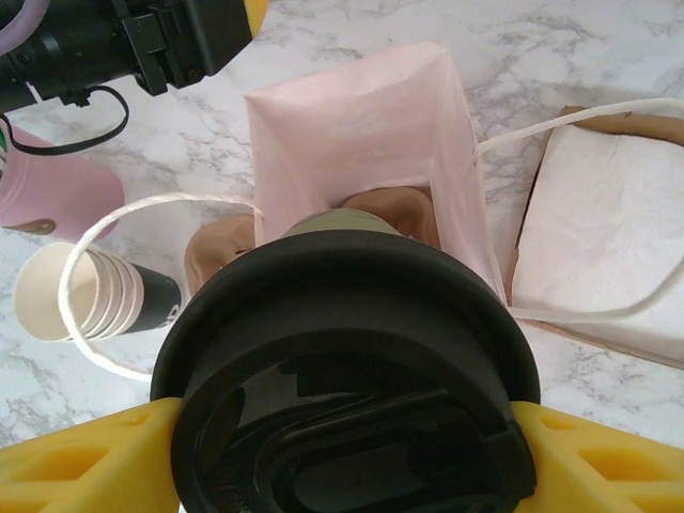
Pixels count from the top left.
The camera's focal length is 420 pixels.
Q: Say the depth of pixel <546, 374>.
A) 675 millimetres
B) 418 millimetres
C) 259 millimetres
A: B
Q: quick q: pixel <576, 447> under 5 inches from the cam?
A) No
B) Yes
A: B
